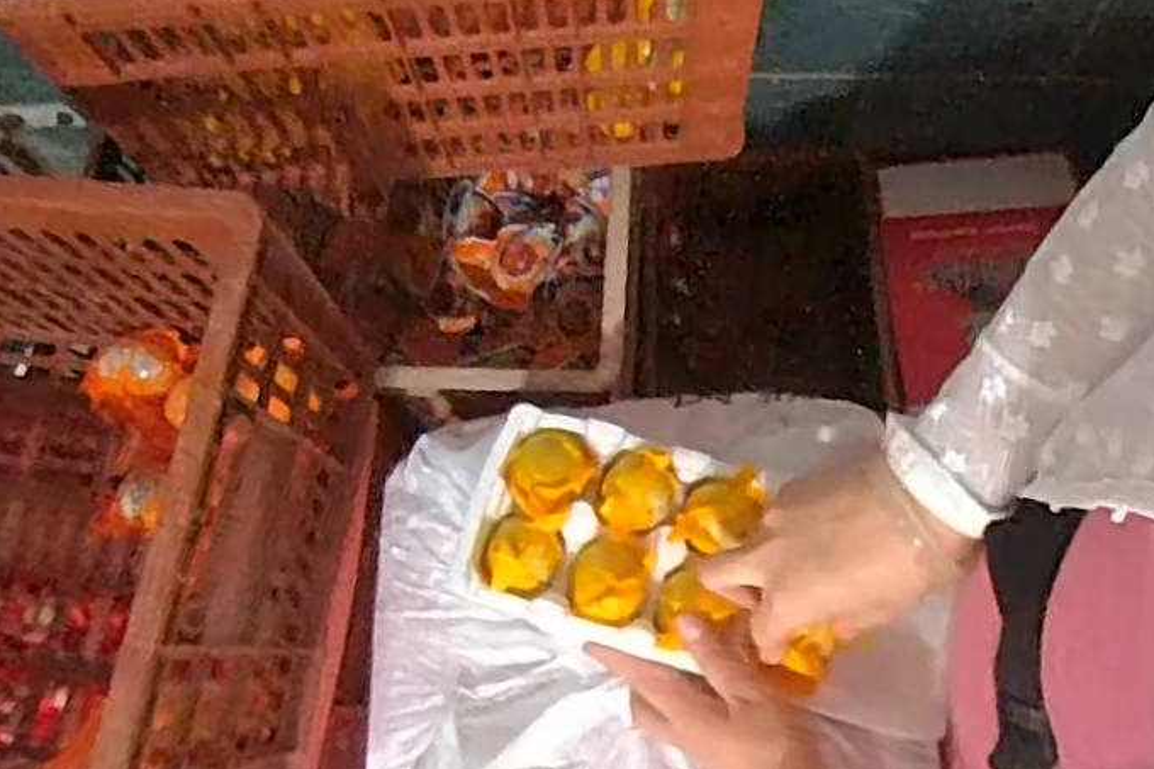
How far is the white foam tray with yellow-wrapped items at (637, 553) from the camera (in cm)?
57.7
